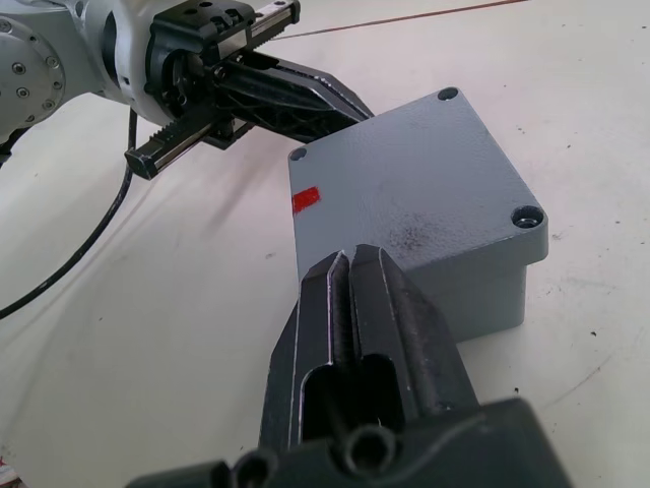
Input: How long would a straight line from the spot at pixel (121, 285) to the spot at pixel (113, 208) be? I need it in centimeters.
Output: 6.2 cm
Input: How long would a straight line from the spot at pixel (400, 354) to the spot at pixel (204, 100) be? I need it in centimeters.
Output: 15.2 cm
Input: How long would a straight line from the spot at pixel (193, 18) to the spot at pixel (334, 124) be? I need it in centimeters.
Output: 7.1 cm
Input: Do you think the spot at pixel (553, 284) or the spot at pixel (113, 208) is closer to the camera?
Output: the spot at pixel (553, 284)
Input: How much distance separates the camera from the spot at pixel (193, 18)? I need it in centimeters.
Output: 15.8 cm
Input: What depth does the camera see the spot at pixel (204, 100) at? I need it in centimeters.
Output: 17.3 cm
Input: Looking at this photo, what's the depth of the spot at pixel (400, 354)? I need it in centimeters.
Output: 6.0 cm
